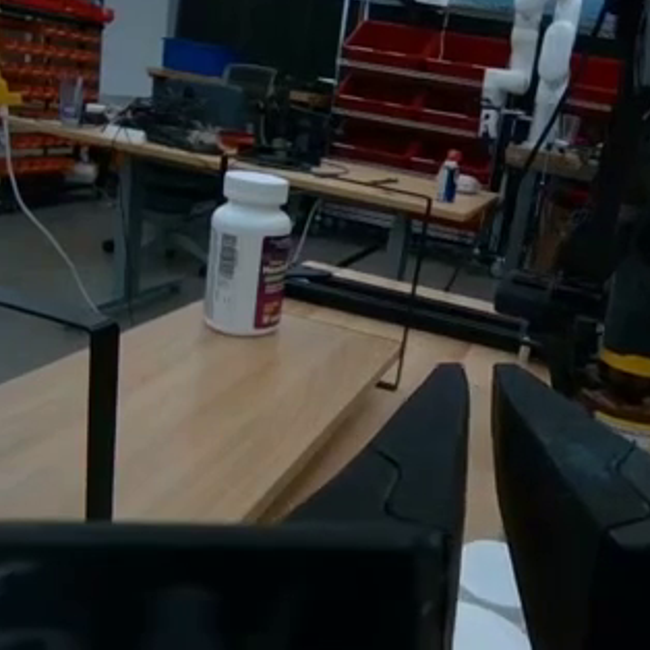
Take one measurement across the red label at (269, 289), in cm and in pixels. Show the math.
Physical span: about 8.0 cm
Edge pixels: (264, 329), (277, 236)
Apparent span = sqrt((277 - 264)^2 + (329 - 236)^2) = 94 px
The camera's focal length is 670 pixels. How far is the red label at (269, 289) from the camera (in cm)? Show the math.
Distance = focal length * physical span / apparent span = 670 * 8.0 / 94 = 57.0 cm
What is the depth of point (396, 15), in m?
4.200
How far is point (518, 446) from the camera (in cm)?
8.8
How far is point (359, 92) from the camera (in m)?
3.773
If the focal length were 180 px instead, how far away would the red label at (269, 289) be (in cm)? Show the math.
Distance = focal length * physical span / apparent span = 180 * 8.0 / 94 = 15.3 cm
